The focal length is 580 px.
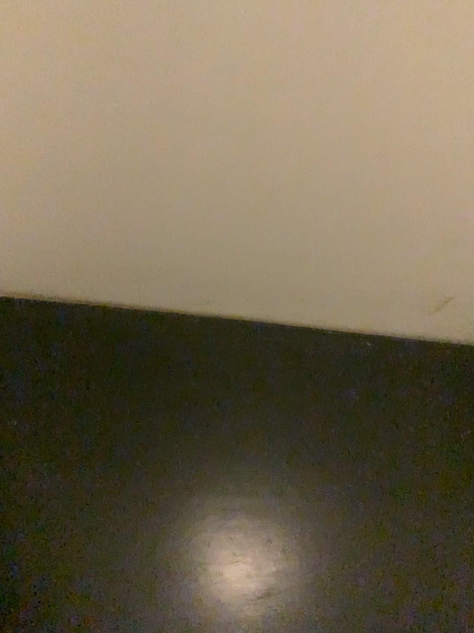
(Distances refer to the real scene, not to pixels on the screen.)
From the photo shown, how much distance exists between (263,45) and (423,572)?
40.1 inches

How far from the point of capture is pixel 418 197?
103 cm

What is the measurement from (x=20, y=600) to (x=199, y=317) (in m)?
0.66

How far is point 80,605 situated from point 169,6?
0.93m

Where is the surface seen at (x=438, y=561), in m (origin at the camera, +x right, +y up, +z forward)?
(0.41, -0.50, 1.19)

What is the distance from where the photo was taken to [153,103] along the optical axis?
2.77ft

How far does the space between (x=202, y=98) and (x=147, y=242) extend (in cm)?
35

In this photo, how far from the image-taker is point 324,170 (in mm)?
967

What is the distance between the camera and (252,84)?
2.69 ft

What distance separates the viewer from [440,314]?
54.2 inches

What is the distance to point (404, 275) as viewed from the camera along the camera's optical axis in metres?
1.24

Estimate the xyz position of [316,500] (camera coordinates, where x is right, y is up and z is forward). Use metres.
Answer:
(0.16, -0.38, 1.20)

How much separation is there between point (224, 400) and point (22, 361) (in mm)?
427

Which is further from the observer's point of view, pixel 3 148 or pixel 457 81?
pixel 3 148

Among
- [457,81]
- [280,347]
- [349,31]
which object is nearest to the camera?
[349,31]

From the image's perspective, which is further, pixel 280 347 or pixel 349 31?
pixel 280 347

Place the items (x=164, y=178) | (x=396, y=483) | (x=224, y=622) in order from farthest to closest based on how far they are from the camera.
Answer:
(x=396, y=483) > (x=224, y=622) > (x=164, y=178)

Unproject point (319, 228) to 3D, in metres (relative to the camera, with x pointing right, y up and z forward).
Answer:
(0.15, 0.16, 1.09)

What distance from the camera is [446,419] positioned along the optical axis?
1376 mm

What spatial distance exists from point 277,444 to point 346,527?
0.21m

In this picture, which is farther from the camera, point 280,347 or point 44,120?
point 280,347

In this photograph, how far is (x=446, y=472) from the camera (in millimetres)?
1303

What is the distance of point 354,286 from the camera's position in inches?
50.0
